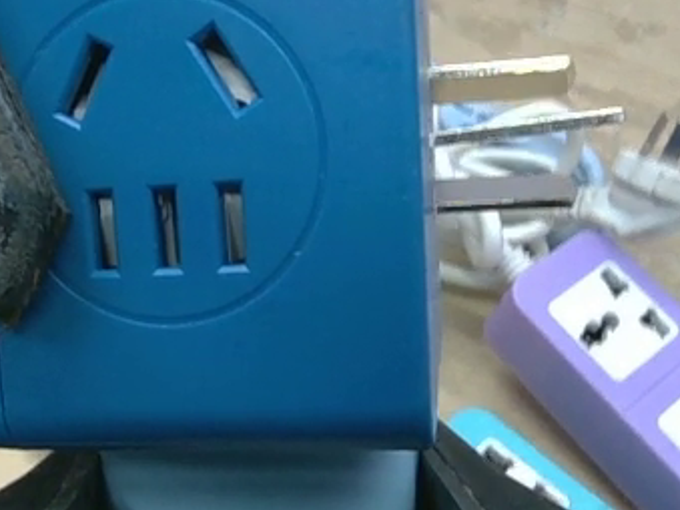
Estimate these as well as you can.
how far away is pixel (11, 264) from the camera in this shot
~3.1 inches

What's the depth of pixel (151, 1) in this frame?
~3.2 inches

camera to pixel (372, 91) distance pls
~3.2 inches

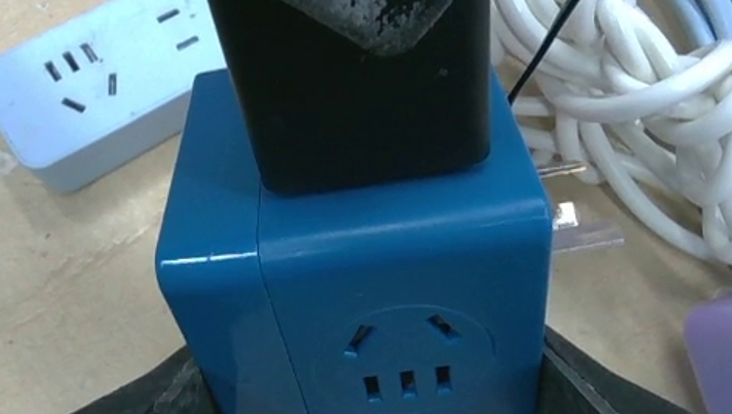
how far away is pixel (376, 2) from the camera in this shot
~2.8 inches

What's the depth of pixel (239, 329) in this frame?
~4.1 inches

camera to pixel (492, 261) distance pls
~3.9 inches

